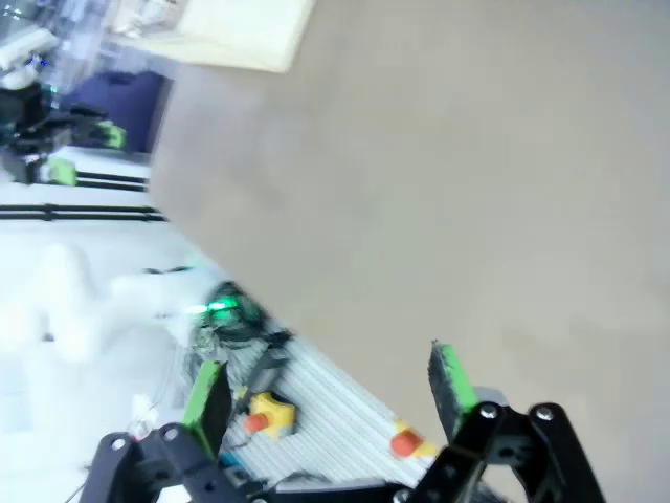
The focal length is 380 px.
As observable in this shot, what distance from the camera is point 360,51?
468 millimetres

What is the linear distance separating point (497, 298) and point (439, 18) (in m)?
0.349

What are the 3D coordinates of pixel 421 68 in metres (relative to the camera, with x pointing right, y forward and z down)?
(0.108, 0.415, -0.234)

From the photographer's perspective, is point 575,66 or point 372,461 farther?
point 372,461

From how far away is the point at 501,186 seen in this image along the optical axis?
1.188 ft

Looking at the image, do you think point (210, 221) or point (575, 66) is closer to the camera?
point (575, 66)

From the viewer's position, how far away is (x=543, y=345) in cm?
33.3

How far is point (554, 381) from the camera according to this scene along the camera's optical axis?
323 millimetres

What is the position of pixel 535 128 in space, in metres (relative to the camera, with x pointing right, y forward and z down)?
(0.210, 0.337, -0.135)

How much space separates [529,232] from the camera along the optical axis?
0.346 meters

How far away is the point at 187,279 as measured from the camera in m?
0.832

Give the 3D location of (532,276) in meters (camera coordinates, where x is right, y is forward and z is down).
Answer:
(0.200, 0.343, 0.018)

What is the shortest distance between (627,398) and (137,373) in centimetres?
140.8

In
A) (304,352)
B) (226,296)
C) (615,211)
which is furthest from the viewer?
(226,296)

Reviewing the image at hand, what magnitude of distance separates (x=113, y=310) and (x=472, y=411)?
28.46 inches

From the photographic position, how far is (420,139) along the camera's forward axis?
42.0cm

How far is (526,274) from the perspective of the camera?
34.8cm

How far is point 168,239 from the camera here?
1367 mm

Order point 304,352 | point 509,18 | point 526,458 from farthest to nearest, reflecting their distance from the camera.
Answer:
point 304,352, point 509,18, point 526,458

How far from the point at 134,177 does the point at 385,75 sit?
1.154 m

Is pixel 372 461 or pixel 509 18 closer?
pixel 509 18

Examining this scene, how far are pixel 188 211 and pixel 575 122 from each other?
68.3 centimetres

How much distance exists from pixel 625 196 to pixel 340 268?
1.156 ft
